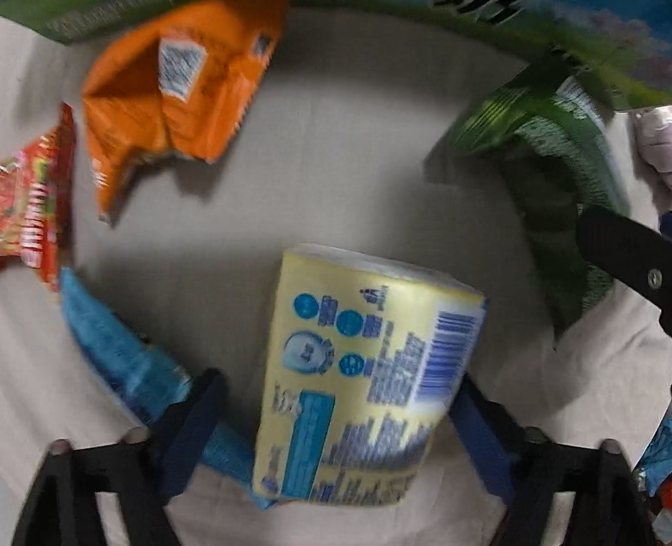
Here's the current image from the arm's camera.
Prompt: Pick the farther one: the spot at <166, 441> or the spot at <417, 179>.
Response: Comparing the spot at <417, 179> and the spot at <166, 441>, the more distant object is the spot at <417, 179>.

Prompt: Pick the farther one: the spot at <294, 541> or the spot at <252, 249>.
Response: Comparing the spot at <252, 249> and the spot at <294, 541>, the more distant object is the spot at <294, 541>.

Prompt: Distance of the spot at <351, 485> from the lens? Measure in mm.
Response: Measured from the camera, the spot at <351, 485> is 86 mm away.

